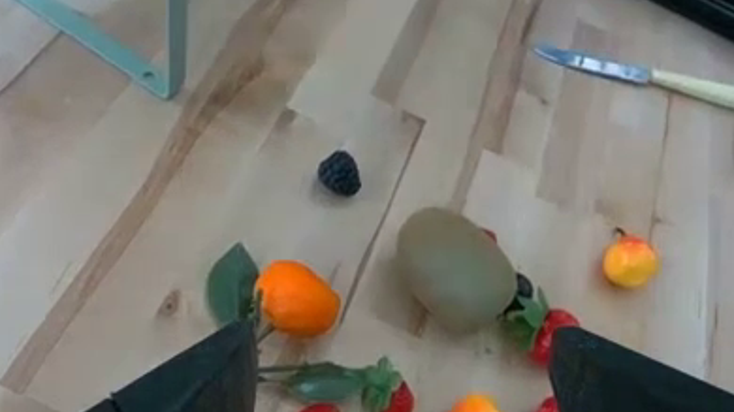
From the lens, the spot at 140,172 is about 13 inches away.
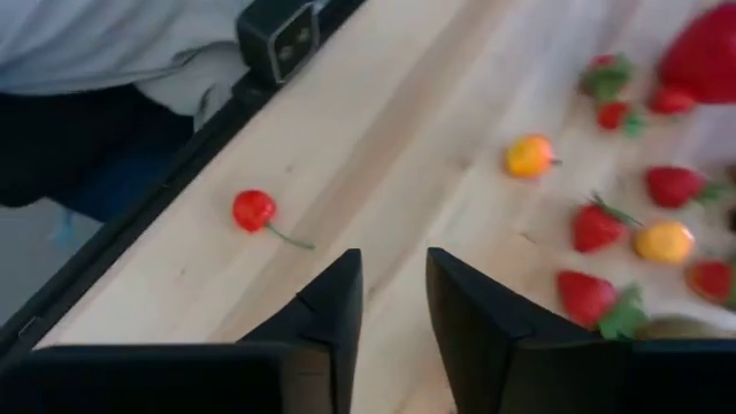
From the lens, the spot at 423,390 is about 9 inches away.
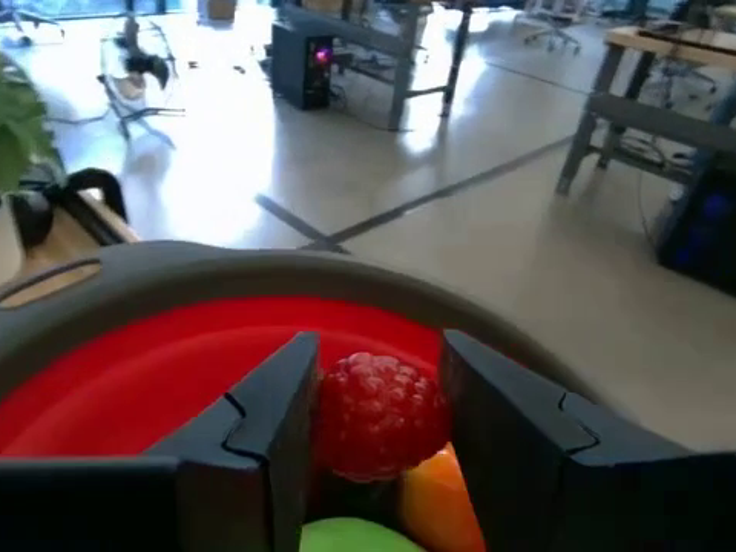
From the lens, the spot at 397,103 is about 128 inches away.
